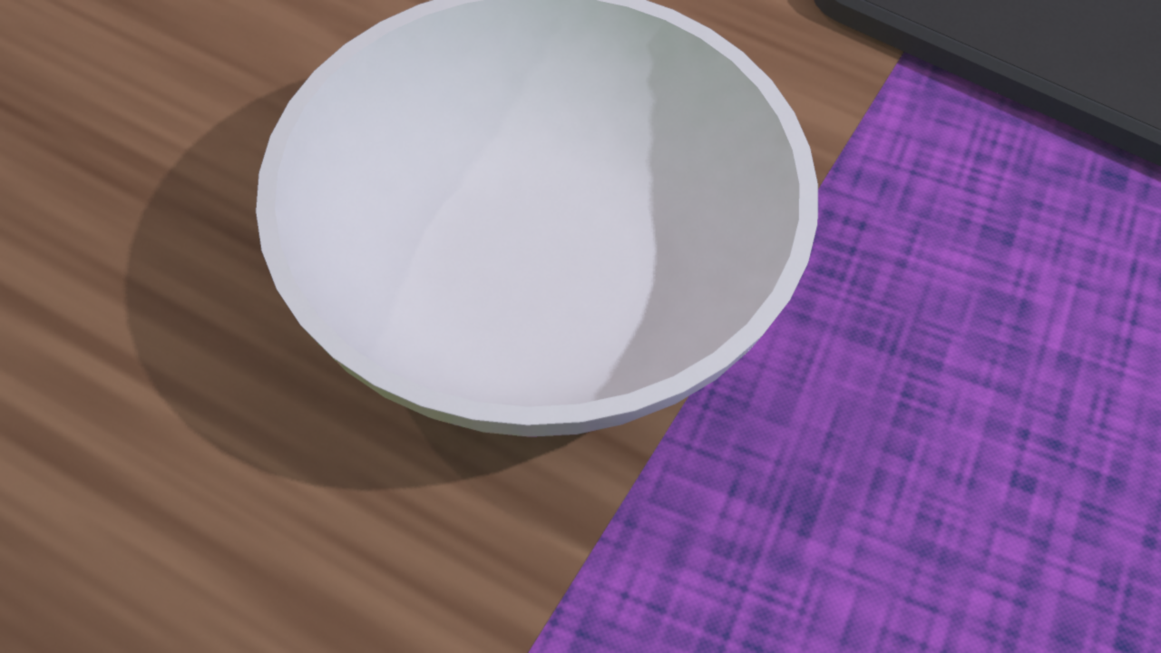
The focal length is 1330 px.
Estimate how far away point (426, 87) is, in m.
0.246
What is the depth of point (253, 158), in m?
0.258
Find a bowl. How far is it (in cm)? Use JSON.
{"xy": [537, 210], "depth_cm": 24.6}
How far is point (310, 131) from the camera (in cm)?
22.9
